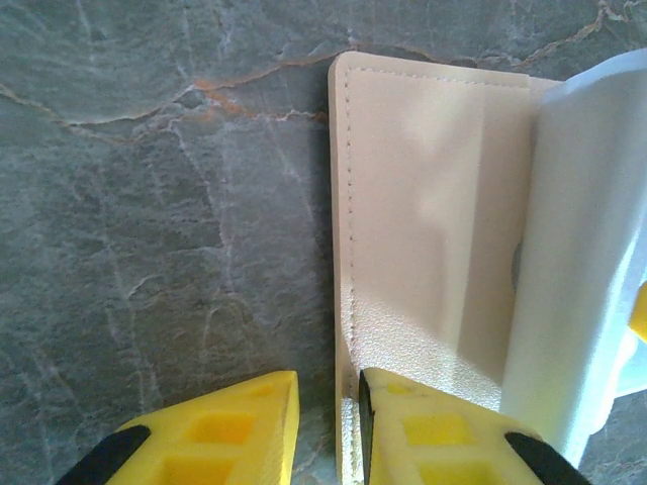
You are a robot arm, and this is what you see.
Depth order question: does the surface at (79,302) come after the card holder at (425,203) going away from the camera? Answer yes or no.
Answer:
no
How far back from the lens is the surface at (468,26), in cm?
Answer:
10.4
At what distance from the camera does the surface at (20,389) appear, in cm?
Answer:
7.3
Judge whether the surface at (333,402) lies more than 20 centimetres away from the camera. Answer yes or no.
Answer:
no
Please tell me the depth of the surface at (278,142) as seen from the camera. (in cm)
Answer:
8.7
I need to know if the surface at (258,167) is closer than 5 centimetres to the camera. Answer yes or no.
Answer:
no
